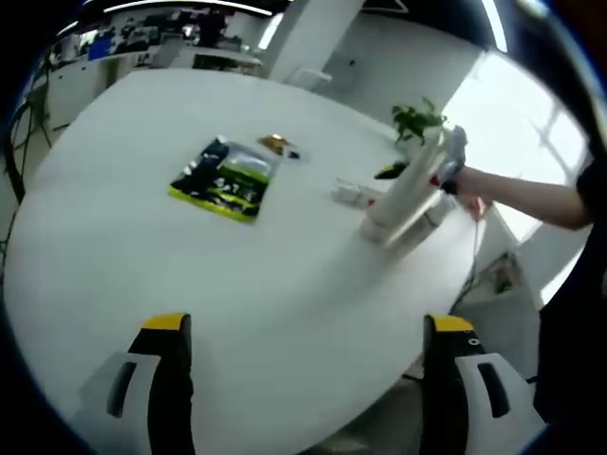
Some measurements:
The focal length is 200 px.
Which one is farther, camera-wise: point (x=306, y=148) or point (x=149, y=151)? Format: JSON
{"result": "point (x=306, y=148)"}
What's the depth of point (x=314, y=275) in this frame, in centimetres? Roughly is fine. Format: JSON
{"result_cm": 21}
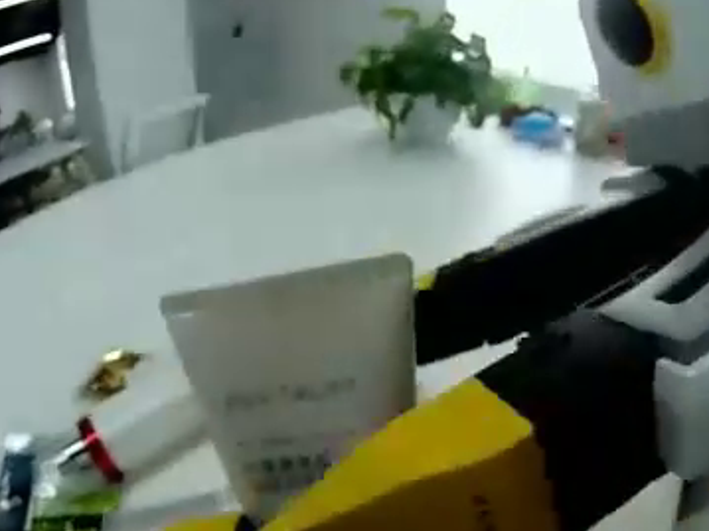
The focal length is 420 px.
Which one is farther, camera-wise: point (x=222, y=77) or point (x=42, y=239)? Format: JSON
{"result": "point (x=222, y=77)"}
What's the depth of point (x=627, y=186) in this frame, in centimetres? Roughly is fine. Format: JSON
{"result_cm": 11}
